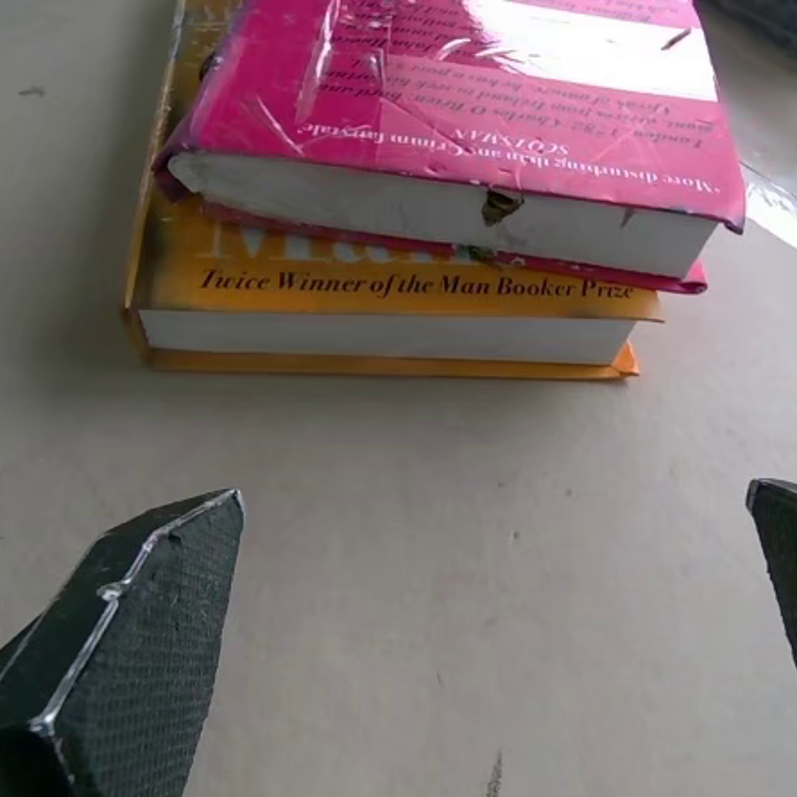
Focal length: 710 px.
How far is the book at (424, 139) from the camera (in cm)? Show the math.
Physical size ≈ 14.9 cm
Edges: (171, 139), (731, 139)
Apparent size = 731 − 171 = 560 px
Distance = focal length × physical size / apparent size = 710 × 14.9 / 560 = 18.9 cm
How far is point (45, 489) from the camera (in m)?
0.17
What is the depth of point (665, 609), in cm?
17.6
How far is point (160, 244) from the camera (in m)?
0.18
